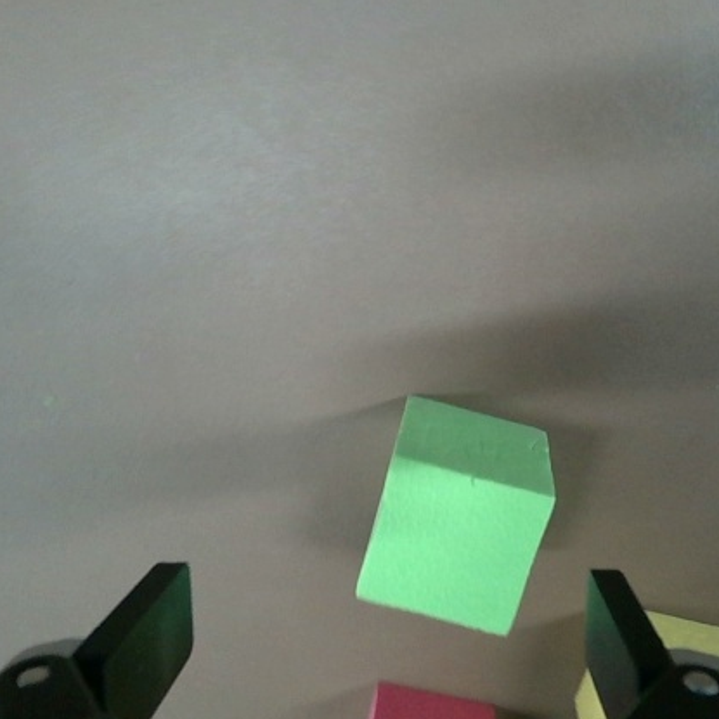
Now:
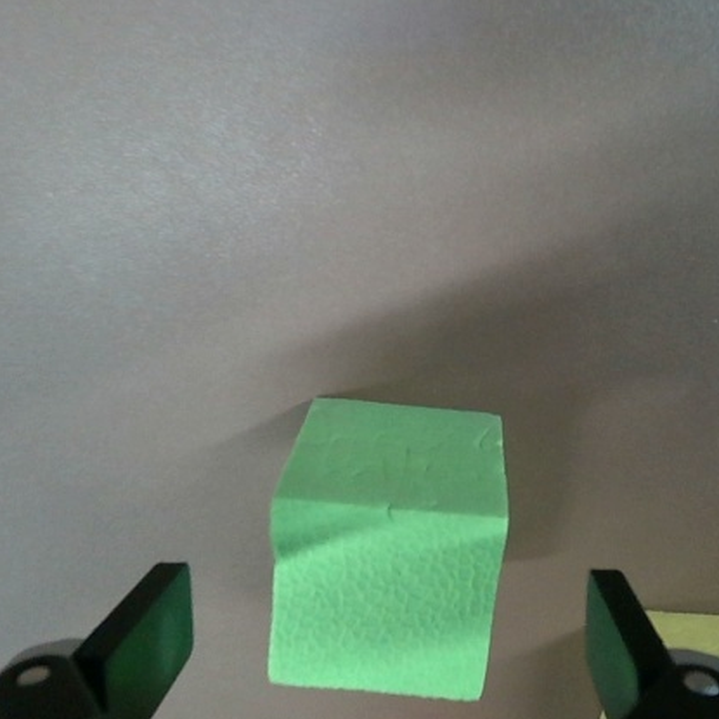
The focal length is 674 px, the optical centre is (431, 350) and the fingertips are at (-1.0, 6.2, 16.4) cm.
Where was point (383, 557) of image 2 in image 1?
[461, 512]
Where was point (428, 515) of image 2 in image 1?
[500, 486]
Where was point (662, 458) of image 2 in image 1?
[662, 484]
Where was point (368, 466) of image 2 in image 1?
[455, 448]
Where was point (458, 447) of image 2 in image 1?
[517, 447]
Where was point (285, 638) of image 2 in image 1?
[375, 564]
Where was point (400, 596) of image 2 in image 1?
[466, 544]
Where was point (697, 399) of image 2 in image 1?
[697, 442]
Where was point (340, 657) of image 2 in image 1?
[412, 584]
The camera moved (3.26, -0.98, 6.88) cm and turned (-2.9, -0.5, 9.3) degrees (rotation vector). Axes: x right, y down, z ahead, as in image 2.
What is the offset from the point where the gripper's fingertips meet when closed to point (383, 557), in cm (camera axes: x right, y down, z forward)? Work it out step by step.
Match in image 1: (461, 512)
Lens distortion: small
With the camera's turn undone = (461, 512) rotated by (2.9, 0.5, -9.3) degrees = (489, 469)
Parallax in x = 489 − 383 = 106 px
Pixels from centre = 489 − 431 = 58 px
Depth = (focal length × move right − pixels from centre × move ahead) / parallax = (674 × 3.26 − 58 × 6.88) / 106 = (2197.24 − 399.04) / 106 = 1798.2 / 106 = 17.0 cm
Right of the camera = (x − centre x) × depth / focal length = (383 − 431) × 17.0 / 674 = -1.2 cm
Down from the camera = (y − centre y) × depth / focal length = (557 − 350) × 17.0 / 674 = 5.2 cm
From the fingertips = (right, down, depth) − fingertips = (-1.2, 5.2, 17.0) − (-1.0, 6.2, 16.4) = (-0.2, -1.0, 0.6) cm
Is that point where the fingertips would close? maybe
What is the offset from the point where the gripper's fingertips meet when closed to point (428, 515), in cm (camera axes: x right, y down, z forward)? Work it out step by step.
Match in image 1: (500, 486)
Lens distortion: small
With the camera's turn undone = (500, 486) rotated by (2.9, 0.5, -9.3) degrees = (523, 438)
Parallax in x = 523 − 428 = 95 px
Pixels from centre = 523 − 431 = 92 px
Depth = (focal length × move right − pixels from centre × move ahead) / parallax = (674 × 3.26 − 92 × 6.88) / 95 = (2197.24 − 632.96) / 95 = 1564.28 / 95 = 16.5 cm
Right of the camera = (x − centre x) × depth / focal length = (428 − 431) × 16.5 / 674 = -0.1 cm
Down from the camera = (y − centre y) × depth / focal length = (515 − 350) × 16.5 / 674 = 4.0 cm
From the fingertips = (right, down, depth) − fingertips = (-0.1, 4.0, 16.5) − (-1.0, 6.2, 16.4) = (0.9, -2.2, 0.1) cm
Is that point where the fingertips would close? no
